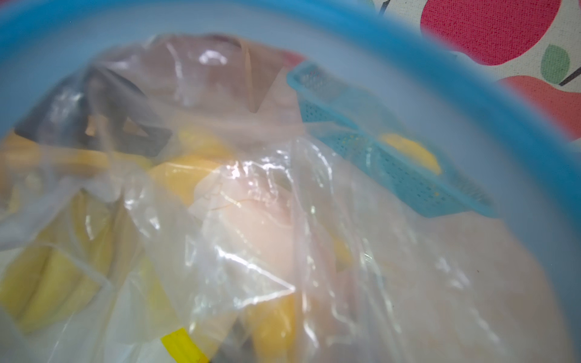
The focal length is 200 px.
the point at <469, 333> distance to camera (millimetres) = 257
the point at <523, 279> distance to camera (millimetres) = 301
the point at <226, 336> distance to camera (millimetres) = 229
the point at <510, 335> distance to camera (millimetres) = 260
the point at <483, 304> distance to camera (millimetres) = 277
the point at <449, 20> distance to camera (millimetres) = 388
